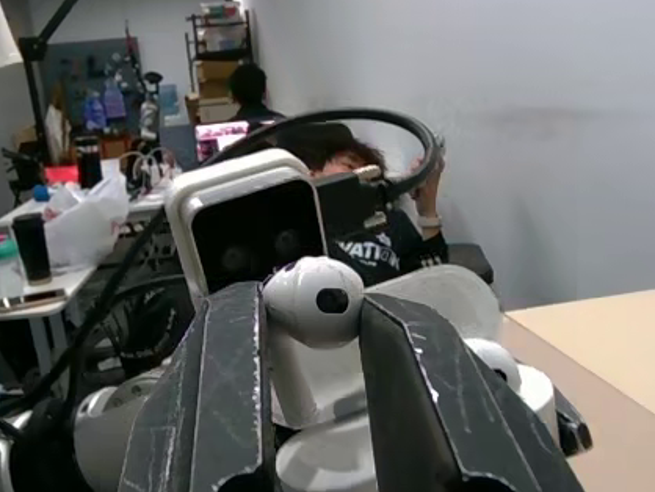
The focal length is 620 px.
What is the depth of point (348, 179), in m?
0.21
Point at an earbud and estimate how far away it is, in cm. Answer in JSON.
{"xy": [312, 296], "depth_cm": 10.0}
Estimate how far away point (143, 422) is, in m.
0.07
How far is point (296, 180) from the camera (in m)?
0.19
